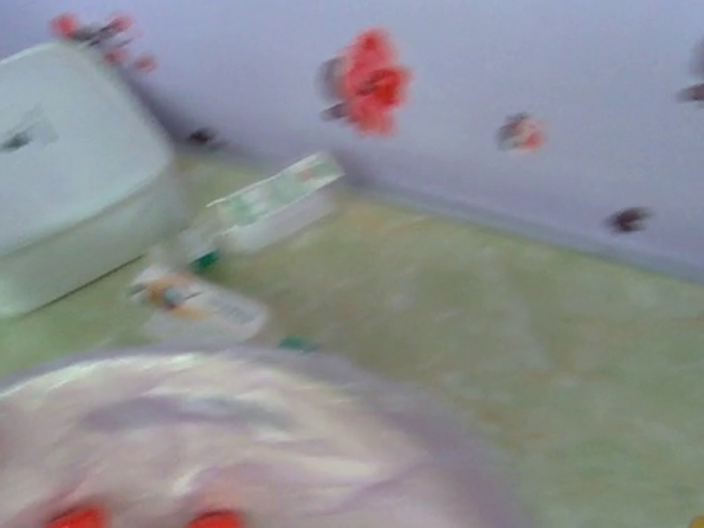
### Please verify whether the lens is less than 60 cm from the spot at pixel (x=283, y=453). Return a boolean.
true

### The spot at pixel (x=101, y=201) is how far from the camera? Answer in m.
Maybe 0.563 m.

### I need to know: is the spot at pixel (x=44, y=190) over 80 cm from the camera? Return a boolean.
false

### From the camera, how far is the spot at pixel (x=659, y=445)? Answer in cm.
That's 51.7 cm.

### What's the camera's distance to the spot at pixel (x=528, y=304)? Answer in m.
It's 0.603 m away.

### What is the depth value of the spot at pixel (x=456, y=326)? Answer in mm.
Somewhere near 587 mm.

